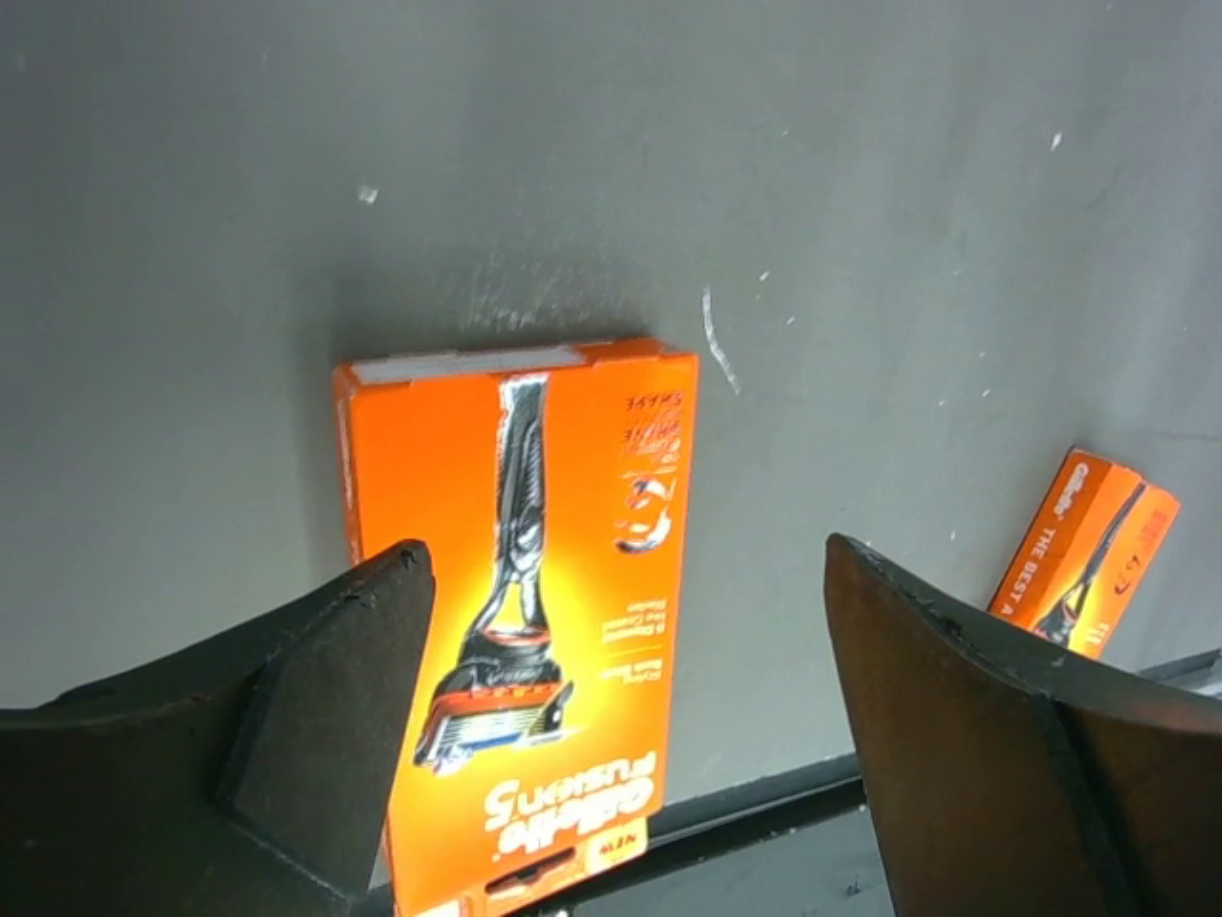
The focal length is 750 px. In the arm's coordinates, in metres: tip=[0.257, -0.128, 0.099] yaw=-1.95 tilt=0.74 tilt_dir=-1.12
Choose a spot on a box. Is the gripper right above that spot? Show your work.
Box: pixel (537, 467)
Spot straight below the gripper: (506, 464)
Gap right in the picture ~ 0.009 m
Gap up in the picture ~ -0.003 m
Picture right, in the arm's axes = (cos(yaw), sin(yaw)) = (cos(-1.95), sin(-1.95)) = (-0.370, -0.929)
Picture up, in the arm's axes = (-sin(yaw), cos(yaw)) = (0.929, -0.370)
Move = gap right * picture right + gap up * picture up = 0.009 * (-0.370, -0.929) + (-0.003) * (0.929, -0.370) = (-0.006, -0.007) m
New position = tip + move = (0.257, -0.128) + (-0.006, -0.007) = (0.251, -0.135) m
Length of the move = sqrt((-0.006)**2 + (-0.007)**2) = 0.009 m
Lined up (within 0.02 m)? 0.009 < 0.02, so yes
